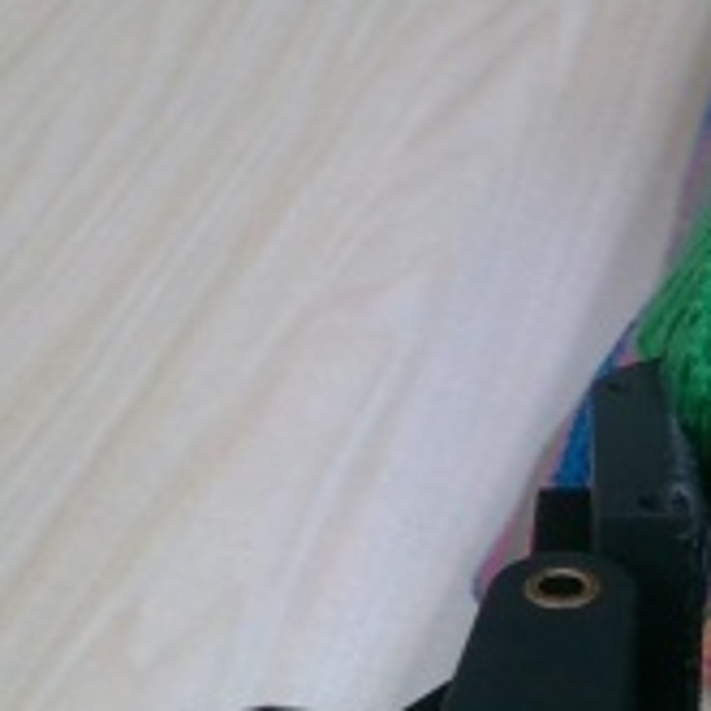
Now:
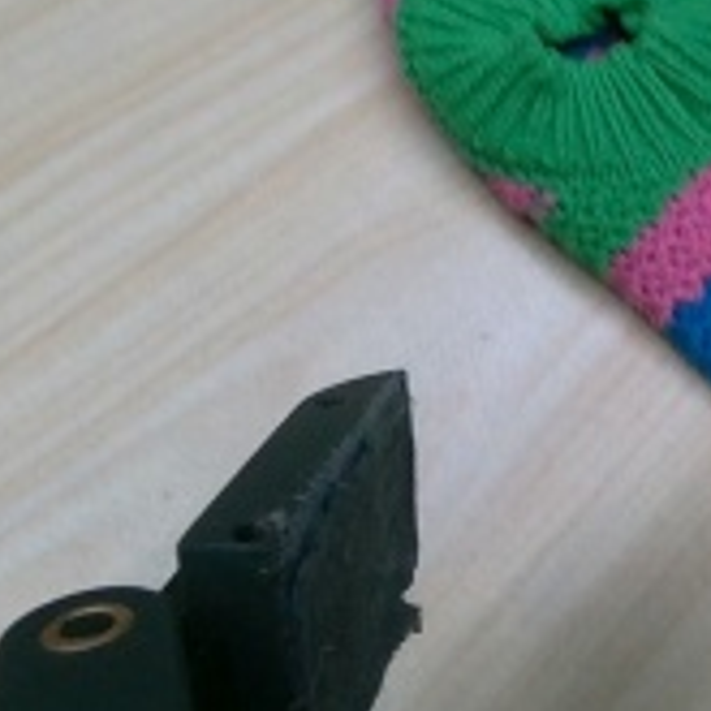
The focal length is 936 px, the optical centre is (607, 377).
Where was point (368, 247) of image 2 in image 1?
[155, 513]
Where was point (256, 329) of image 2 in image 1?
[99, 598]
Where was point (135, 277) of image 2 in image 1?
[12, 596]
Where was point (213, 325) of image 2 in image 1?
[70, 606]
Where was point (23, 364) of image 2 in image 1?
out of view
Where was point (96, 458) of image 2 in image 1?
out of view
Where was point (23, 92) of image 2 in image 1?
out of view
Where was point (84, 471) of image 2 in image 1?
out of view
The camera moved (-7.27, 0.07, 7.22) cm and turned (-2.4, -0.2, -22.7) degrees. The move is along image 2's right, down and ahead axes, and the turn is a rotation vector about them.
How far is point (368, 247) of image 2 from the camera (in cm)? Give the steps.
Same point in image 1: (155, 513)
Lens distortion: small
Without the rotation = (155, 513) rotated by (2.4, 0.2, 22.7) degrees = (150, 291)
Shift in x = 150 - 368 = -218 px
Pixels from centre = 150 - 607 = -457 px
Depth = (focal length * move right - pixels from centre * move ahead) / shift = (936 * (-7.27) - (-457) * 7.22) / (-218) = (-6804.72 - (-3299.54)) / (-218) = -3505.18 / (-218) = 16.1 cm
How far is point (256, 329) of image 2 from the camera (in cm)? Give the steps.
Same point in image 1: (99, 598)
Lens distortion: small
Without the rotation = (99, 598) rotated by (2.4, 0.2, 22.7) degrees = (67, 347)
Shift in x = 67 - 256 = -189 px
Pixels from centre = 67 - 607 = -540 px
Depth = (focal length * move right - pixels from centre * move ahead) / shift = (936 * (-7.27) - (-540) * 7.22) / (-189) = (-6804.72 - (-3898.8)) / (-189) = -2905.92 / (-189) = 15.4 cm
